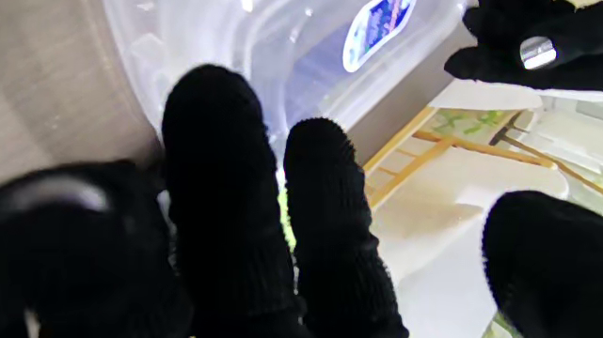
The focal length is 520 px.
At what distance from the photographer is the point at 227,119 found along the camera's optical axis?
0.082 metres

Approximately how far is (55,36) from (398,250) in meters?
0.440

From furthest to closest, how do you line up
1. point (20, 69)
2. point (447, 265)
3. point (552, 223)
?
point (447, 265), point (20, 69), point (552, 223)

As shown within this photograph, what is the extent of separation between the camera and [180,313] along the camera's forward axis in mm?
74

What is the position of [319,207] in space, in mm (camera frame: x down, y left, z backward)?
(9, -3, -118)

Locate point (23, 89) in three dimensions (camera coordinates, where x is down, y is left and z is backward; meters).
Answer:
(-0.031, 0.108, -0.187)

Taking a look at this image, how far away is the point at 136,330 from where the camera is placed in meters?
0.068

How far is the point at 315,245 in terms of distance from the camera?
0.384 ft

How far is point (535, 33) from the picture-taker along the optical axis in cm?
28.0

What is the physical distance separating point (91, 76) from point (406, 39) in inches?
6.72

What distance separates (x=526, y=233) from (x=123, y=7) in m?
0.180

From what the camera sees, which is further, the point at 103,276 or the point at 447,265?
the point at 447,265

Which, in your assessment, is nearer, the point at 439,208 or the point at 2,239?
the point at 2,239

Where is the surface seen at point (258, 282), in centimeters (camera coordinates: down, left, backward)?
(1.8, 0.7, -8.3)

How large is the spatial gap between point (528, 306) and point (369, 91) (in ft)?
0.720

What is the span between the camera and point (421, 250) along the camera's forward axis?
1.830 ft

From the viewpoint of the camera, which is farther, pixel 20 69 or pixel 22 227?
pixel 20 69

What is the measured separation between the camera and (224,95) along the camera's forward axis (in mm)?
83

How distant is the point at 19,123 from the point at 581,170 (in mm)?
635

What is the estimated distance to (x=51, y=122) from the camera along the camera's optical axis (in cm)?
20.8

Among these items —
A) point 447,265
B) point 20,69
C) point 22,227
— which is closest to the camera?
point 22,227

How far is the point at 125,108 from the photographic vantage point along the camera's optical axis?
242mm

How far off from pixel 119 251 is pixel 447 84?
0.750 meters
